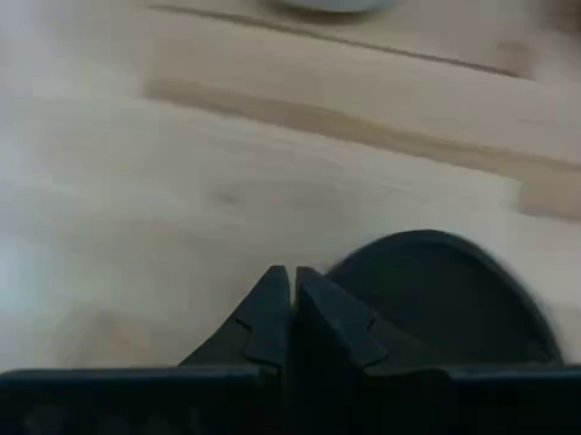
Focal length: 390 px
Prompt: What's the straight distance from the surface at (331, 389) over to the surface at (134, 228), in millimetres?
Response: roughly 108 mm

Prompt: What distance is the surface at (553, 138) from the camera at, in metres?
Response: Depth: 0.16 m.

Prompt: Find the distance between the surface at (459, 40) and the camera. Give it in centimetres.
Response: Maybe 17 cm.

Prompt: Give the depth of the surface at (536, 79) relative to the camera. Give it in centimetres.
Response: It's 16 cm away.

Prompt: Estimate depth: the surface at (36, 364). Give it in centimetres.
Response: I'd say 14 cm.

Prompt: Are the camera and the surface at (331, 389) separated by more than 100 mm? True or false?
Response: false

